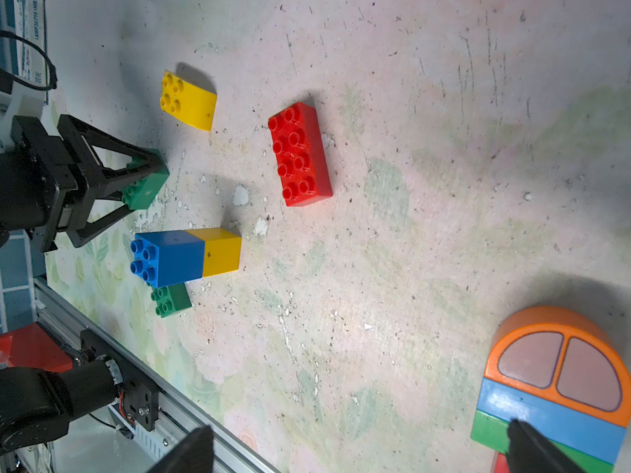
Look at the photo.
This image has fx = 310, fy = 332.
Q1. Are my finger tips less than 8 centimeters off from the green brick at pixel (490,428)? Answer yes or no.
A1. no

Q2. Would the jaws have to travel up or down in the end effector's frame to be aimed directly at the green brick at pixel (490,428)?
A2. down

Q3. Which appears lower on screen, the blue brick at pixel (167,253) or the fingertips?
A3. the fingertips

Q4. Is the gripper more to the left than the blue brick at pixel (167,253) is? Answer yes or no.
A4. no

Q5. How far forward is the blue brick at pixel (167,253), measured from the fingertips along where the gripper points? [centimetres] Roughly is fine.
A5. 16 centimeters

